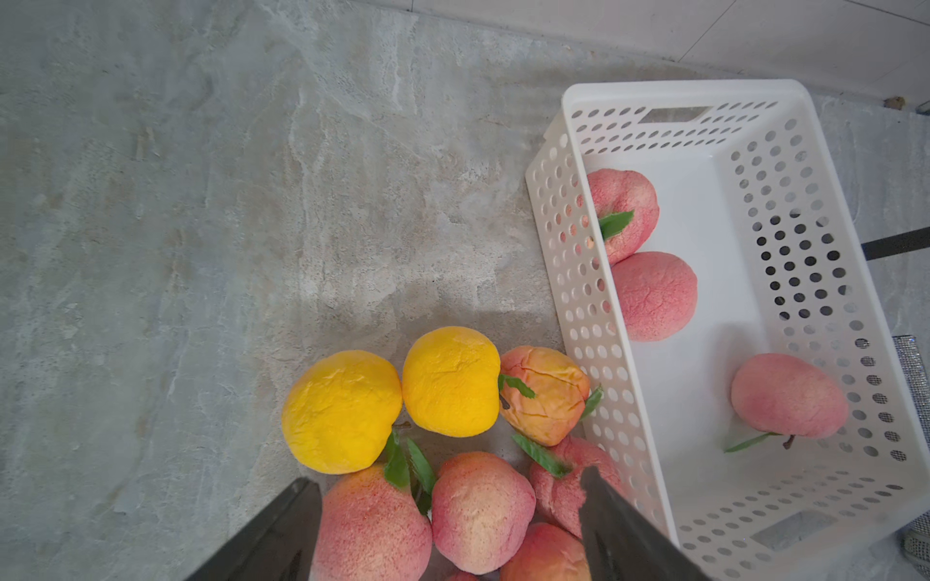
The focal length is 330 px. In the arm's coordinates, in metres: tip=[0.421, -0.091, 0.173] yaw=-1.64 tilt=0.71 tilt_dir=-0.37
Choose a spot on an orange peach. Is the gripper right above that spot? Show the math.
Orange peach: at (376, 537)
Spot straight below the gripper: (410, 426)
Gap right in the picture: about -0.018 m
Gap up in the picture: about -0.051 m
Picture right, in the arm's axes = (cos(yaw), sin(yaw)) = (cos(-1.64), sin(-1.64)) = (-0.069, -0.998)
Picture up, in the arm's axes = (-sin(yaw), cos(yaw)) = (0.998, -0.069)
Move = gap right * picture right + gap up * picture up = -0.018 * (-0.069, -0.998) + (-0.051) * (0.998, -0.069) = (-0.050, 0.021) m
New position = tip + move = (0.421, -0.091) + (-0.050, 0.021) = (0.371, -0.070) m
Distance to move = sqrt((-0.050)^2 + 0.021^2) = 0.054 m
Lined up (within 0.02 m)? 0.054 >= 0.02, so no
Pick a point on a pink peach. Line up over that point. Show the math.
Pink peach: at (654, 279)
Spot straight below the gripper: (410, 426)
Gap right in the picture: about 0.176 m
Gap up in the picture: about 0.092 m
Picture right, in the arm's axes = (cos(yaw), sin(yaw)) = (cos(-1.64), sin(-1.64)) = (-0.069, -0.998)
Picture up, in the arm's axes = (-sin(yaw), cos(yaw)) = (0.998, -0.069)
Move = gap right * picture right + gap up * picture up = 0.176 * (-0.069, -0.998) + 0.092 * (0.998, -0.069) = (0.080, -0.182) m
New position = tip + move = (0.421, -0.091) + (0.080, -0.182) = (0.501, -0.273) m
Distance to move = sqrt(0.080^2 + (-0.182)^2) = 0.199 m
Lined up before the move (within 0.02 m)? 0.199 >= 0.02, so no
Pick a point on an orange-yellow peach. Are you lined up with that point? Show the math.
Orange-yellow peach: at (544, 416)
Spot straight below the gripper: (410, 426)
Gap right in the picture: about 0.091 m
Gap up in the picture: about 0.002 m
Picture right, in the arm's axes = (cos(yaw), sin(yaw)) = (cos(-1.64), sin(-1.64)) = (-0.069, -0.998)
Picture up, in the arm's axes = (-sin(yaw), cos(yaw)) = (0.998, -0.069)
Move = gap right * picture right + gap up * picture up = 0.091 * (-0.069, -0.998) + 0.002 * (0.998, -0.069) = (-0.004, -0.091) m
New position = tip + move = (0.421, -0.091) + (-0.004, -0.091) = (0.417, -0.182) m
Distance to move = sqrt((-0.004)^2 + (-0.091)^2) = 0.091 m
Lined up (within 0.02 m)? 0.091 >= 0.02, so no
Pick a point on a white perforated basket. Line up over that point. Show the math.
White perforated basket: at (763, 511)
Spot straight below the gripper: (410, 426)
Gap right in the picture: about 0.276 m
Gap up in the picture: about -0.070 m
Picture right, in the arm's axes = (cos(yaw), sin(yaw)) = (cos(-1.64), sin(-1.64)) = (-0.069, -0.998)
Picture up, in the arm's axes = (-sin(yaw), cos(yaw)) = (0.998, -0.069)
Move = gap right * picture right + gap up * picture up = 0.276 * (-0.069, -0.998) + (-0.070) * (0.998, -0.069) = (-0.089, -0.271) m
New position = tip + move = (0.421, -0.091) + (-0.089, -0.271) = (0.332, -0.362) m
Distance to move = sqrt((-0.089)^2 + (-0.271)^2) = 0.285 m
Lined up before the move (within 0.02 m)? 0.285 >= 0.02, so no
